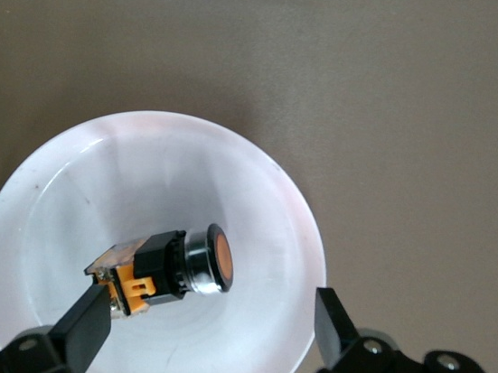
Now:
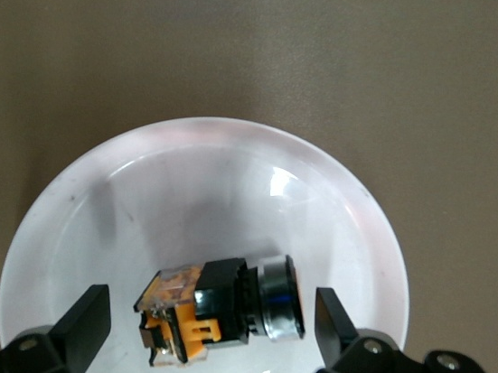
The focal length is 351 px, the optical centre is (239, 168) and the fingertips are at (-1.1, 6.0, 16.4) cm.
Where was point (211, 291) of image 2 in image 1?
[146, 255]
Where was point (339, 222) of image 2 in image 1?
[265, 197]
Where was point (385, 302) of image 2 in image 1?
[309, 262]
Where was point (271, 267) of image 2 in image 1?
[196, 234]
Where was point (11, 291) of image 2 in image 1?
out of view
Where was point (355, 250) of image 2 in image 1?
[283, 220]
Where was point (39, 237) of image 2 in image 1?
[9, 221]
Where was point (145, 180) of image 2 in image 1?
[97, 168]
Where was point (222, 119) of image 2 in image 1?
[157, 113]
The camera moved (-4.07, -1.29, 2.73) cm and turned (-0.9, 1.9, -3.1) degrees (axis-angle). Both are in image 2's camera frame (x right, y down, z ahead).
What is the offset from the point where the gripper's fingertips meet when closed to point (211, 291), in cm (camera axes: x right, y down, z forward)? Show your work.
Same point in image 1: (146, 255)
Lens distortion: small
With the camera's turn undone = (146, 255) rotated by (0.9, -1.9, 3.1) degrees = (129, 244)
Parallax in x = 129 - 211 = -82 px
Pixels from centre = 129 - 239 = -110 px
Depth = (focal length * move right - pixels from centre * move ahead) / parallax = (351 * (-4.07) - (-110) * 2.73) / (-82) = (-1428.57 - (-300.3)) / (-82) = -1128.27 / (-82) = 13.8 cm
Right of the camera = (x - centre x) * depth / focal length = (211 - 239) * 13.8 / 351 = -1.1 cm
Down from the camera = (y - centre y) * depth / focal length = (291 - 168) * 13.8 / 351 = 4.8 cm
From the fingertips = (right, down, depth) - fingertips = (-1.1, 4.8, 13.8) - (-1.1, 6.0, 16.4) = (0.0, -1.2, -2.6) cm
If I closed now, would that point be between the fingertips? maybe
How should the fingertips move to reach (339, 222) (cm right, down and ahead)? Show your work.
Same point in image 1: (265, 197)
Lens distortion: small
With the camera's turn undone = (265, 197) rotated by (0.9, -1.9, 3.1) degrees = (252, 192)
Parallax in x = 252 - 339 = -87 px
Pixels from centre = 252 - 239 = 13 px
Depth = (focal length * move right - pixels from centre * move ahead) / parallax = (351 * (-4.07) - 13 * 2.73) / (-87) = (-1428.57 - 35.49) / (-87) = -1464.06 / (-87) = 16.8 cm
Right of the camera = (x - centre x) * depth / focal length = (339 - 239) * 16.8 / 351 = 4.8 cm
Down from the camera = (y - centre y) * depth / focal length = (222 - 168) * 16.8 / 351 = 2.6 cm
From the fingertips = (right, down, depth) - fingertips = (4.8, 2.6, 16.8) - (-1.1, 6.0, 16.4) = (5.9, -3.4, 0.4) cm
If I closed now, would that point be between the fingertips? no
